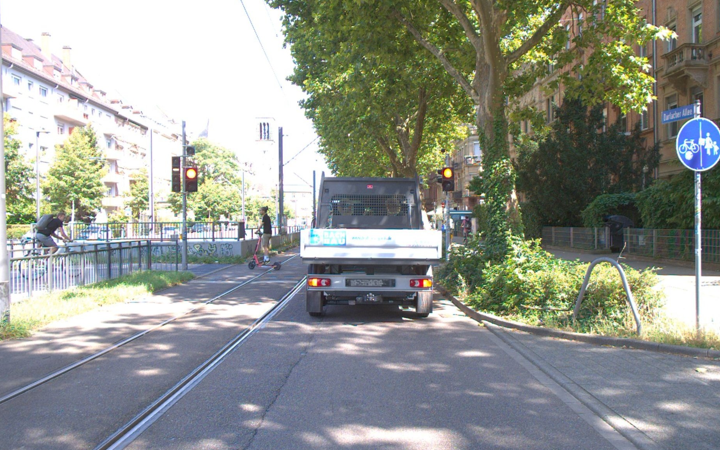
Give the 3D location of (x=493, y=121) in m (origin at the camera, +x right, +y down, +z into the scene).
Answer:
(3.09, -2.30, 14.57)

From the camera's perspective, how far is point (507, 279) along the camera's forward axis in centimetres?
987

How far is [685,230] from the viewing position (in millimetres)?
18991

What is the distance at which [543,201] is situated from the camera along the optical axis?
29.6 metres

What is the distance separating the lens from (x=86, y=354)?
7.42 metres

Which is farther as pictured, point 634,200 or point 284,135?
point 284,135

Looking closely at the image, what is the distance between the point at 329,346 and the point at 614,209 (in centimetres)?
2199

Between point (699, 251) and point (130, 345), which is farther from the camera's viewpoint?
point (699, 251)

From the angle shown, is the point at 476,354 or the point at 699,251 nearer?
the point at 476,354

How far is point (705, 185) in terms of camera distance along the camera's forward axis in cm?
1682

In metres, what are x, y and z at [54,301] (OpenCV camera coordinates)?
(-5.38, 1.28, 11.22)

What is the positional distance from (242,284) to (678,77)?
23.2 meters

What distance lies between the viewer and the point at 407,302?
10444 mm

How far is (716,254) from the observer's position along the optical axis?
61.4ft

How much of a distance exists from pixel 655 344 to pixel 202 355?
5.19 m

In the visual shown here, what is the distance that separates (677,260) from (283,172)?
83.0 ft

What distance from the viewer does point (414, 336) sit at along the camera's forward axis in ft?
28.4

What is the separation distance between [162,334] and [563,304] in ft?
18.6

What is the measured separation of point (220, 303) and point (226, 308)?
737 millimetres

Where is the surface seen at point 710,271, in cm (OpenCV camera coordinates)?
(855, 109, 1524)

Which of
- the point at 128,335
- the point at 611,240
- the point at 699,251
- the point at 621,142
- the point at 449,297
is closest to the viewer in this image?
the point at 128,335

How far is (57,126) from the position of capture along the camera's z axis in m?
66.6

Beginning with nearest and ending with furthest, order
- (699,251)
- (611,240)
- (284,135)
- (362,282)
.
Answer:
(362,282), (699,251), (611,240), (284,135)
